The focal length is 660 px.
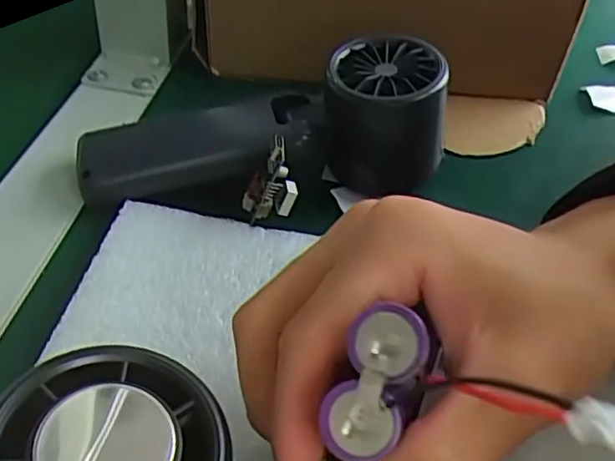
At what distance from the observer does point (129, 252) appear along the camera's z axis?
25.6 cm

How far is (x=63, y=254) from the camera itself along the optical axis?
278mm

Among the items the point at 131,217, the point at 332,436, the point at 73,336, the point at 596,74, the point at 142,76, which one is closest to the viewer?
the point at 332,436

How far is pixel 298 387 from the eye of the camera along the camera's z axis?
0.157 m

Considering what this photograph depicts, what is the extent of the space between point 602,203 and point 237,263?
0.445ft

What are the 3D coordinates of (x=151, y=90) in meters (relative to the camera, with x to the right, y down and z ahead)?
(-0.084, -0.075, 0.354)

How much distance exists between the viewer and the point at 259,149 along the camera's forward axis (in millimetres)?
283

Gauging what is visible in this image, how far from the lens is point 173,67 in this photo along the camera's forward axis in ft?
1.206

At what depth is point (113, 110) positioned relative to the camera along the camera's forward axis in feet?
1.126

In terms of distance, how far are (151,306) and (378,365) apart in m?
0.119

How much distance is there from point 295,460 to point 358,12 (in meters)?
0.273

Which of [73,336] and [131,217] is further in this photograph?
[131,217]

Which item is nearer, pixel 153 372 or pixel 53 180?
pixel 153 372

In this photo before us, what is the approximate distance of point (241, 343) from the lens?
7.07 inches

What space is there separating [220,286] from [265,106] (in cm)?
9.1

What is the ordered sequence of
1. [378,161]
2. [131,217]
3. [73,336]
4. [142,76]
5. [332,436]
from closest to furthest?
1. [332,436]
2. [73,336]
3. [131,217]
4. [378,161]
5. [142,76]

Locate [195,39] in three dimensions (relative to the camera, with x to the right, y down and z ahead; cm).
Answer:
(-6.1, -10.4, 35.8)

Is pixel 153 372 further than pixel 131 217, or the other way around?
pixel 131 217

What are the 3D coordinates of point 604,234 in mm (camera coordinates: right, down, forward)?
(93, 1, 207)

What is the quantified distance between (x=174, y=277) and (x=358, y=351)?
0.120 m

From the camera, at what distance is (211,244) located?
0.863ft

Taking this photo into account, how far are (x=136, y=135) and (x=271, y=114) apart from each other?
0.209ft

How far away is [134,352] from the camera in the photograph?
16.3 cm
